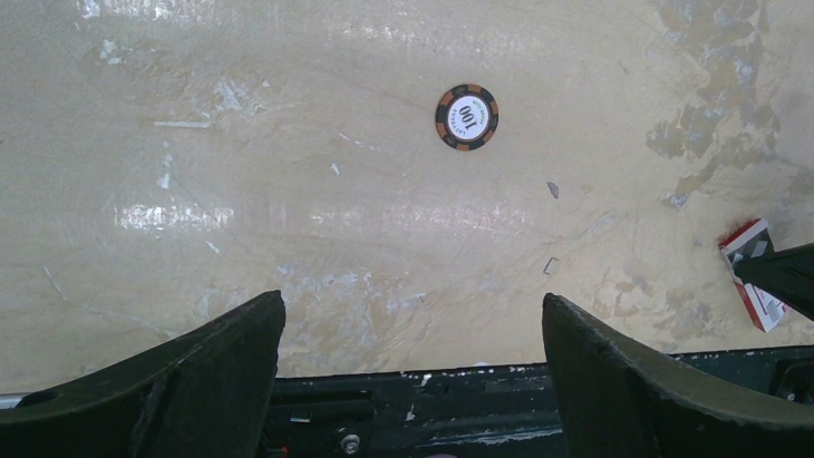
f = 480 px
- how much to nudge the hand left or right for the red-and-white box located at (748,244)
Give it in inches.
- About 10.6 in right, I think.
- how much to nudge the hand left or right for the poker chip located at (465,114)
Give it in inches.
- About 1.0 in right, I think.
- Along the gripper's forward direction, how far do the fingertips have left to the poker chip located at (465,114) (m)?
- Still 0.161 m.
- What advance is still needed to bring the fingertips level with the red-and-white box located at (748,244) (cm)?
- The red-and-white box located at (748,244): 17.1 cm.
